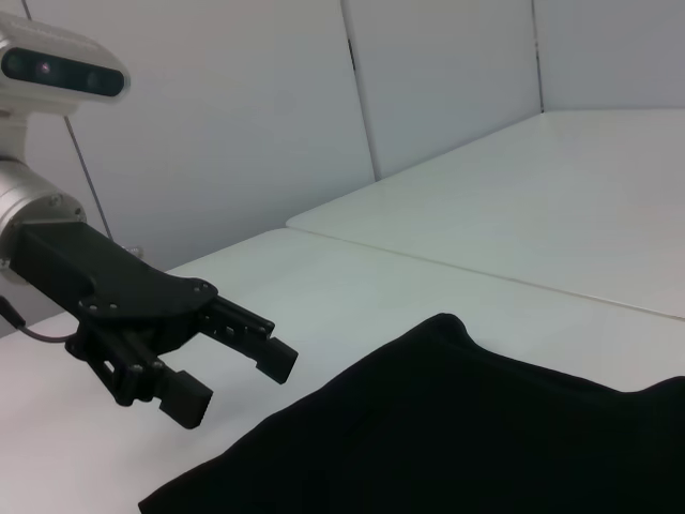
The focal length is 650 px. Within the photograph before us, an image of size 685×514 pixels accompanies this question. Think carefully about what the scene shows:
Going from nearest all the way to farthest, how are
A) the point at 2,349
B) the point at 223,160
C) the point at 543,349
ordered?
the point at 543,349, the point at 2,349, the point at 223,160

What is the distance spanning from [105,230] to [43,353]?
0.652ft

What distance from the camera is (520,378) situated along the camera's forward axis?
418 millimetres

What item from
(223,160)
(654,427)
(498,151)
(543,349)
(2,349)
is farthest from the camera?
(498,151)

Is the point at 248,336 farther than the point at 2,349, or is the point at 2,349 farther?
the point at 2,349

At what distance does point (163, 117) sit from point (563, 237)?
19.90 inches

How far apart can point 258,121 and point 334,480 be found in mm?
626

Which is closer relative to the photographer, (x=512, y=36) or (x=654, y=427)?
(x=654, y=427)

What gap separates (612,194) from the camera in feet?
2.35

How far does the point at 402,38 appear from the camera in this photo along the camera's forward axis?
1.00m

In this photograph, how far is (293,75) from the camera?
912mm

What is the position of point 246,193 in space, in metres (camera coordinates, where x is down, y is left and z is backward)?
(-0.091, 0.144, -0.905)

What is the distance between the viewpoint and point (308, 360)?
0.51 metres

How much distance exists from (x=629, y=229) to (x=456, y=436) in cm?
33.6

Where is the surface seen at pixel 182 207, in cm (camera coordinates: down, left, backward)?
(-6.8, 22.0, -85.8)

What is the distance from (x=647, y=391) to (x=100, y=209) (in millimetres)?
648

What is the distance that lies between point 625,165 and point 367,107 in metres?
0.38

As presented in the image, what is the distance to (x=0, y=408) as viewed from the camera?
0.55 m

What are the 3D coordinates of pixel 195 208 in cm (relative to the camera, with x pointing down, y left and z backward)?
(-6.7, 20.6, -86.8)

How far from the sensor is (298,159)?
0.94 metres

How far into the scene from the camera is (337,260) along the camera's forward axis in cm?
71.9

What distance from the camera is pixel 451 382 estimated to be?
1.413ft

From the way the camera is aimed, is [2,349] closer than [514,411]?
No
